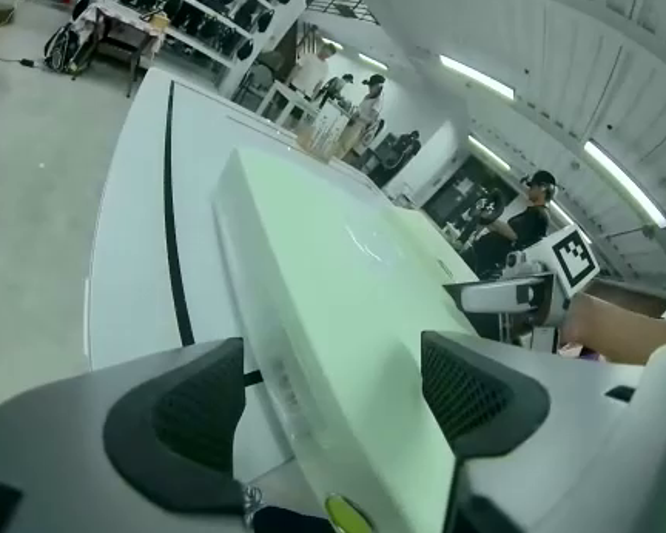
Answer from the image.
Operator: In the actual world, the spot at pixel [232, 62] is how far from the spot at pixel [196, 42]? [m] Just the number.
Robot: 0.50
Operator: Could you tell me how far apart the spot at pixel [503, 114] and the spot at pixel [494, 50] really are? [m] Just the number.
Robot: 1.54
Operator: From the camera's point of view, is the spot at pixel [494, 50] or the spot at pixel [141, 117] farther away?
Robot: spot at pixel [494, 50]
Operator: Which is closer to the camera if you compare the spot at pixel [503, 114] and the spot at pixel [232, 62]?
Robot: spot at pixel [232, 62]
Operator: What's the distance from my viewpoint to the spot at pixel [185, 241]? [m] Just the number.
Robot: 0.16
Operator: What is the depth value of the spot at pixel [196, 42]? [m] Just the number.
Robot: 1.54
